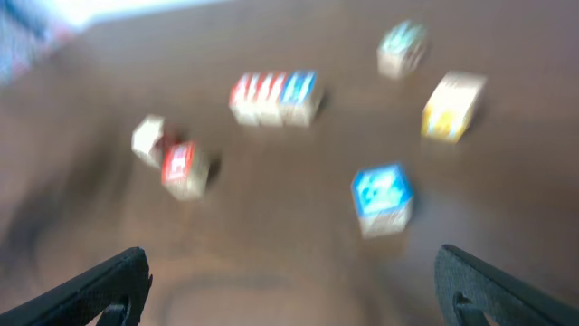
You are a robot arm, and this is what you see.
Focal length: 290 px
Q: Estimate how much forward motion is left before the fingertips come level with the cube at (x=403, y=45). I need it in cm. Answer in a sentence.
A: Counting only the direction the gripper points, the cube at (x=403, y=45) is ahead of the jaw tips by 24.3 cm.
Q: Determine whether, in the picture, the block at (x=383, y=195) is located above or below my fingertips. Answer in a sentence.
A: In the picture, the block at (x=383, y=195) is above the fingertips.
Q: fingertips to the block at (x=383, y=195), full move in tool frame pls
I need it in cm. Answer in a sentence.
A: It's 6.3 cm right, 2.9 cm down and 9.5 cm forward in the gripper's frame.
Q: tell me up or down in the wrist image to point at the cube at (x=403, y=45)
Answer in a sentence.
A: Pointing the TCP at the cube at (x=403, y=45) means moving it in the image up.
